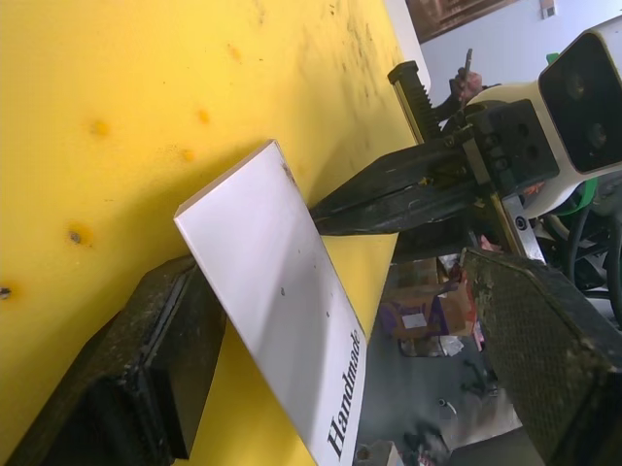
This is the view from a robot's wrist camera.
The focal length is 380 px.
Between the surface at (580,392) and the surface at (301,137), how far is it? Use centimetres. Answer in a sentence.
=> From the surface at (301,137) to the surface at (580,392) it is 12.2 centimetres.
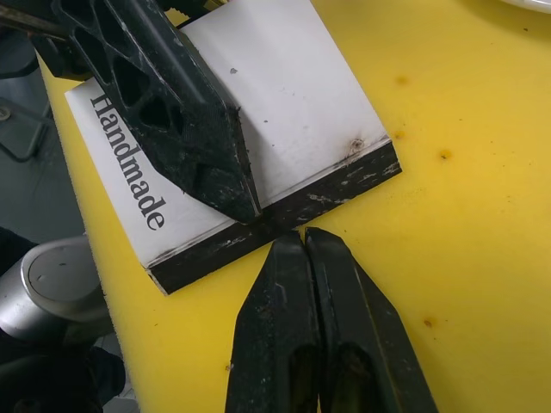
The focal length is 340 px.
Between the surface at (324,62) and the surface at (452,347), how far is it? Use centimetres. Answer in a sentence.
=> From the surface at (452,347) to the surface at (324,62) it is 8.8 centimetres.
